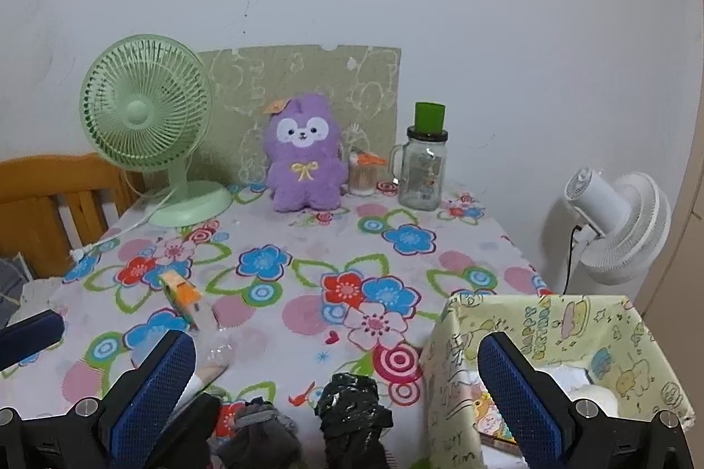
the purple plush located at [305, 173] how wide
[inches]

Approx. 5.0 inches.

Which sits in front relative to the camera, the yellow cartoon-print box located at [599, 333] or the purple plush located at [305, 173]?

The yellow cartoon-print box.

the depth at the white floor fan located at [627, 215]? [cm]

Approx. 56.2 centimeters.

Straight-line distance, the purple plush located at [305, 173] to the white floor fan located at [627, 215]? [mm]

Approx. 707 millimeters.

